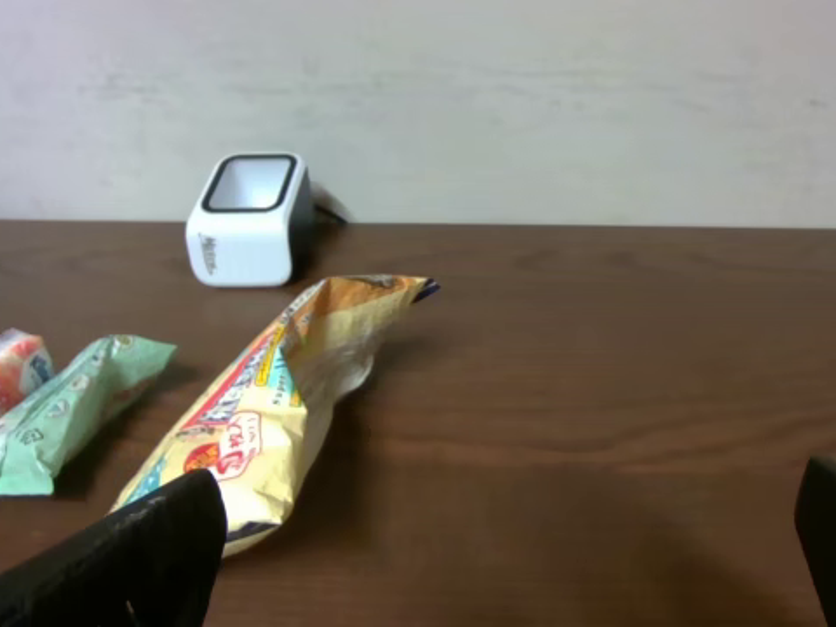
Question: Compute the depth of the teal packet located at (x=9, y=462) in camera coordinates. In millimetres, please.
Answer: It's roughly 286 millimeters from the lens.

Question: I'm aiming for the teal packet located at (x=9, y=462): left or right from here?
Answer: Left!

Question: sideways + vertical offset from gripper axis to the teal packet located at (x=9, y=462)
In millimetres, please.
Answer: Go 251 millimeters left and 118 millimeters down.

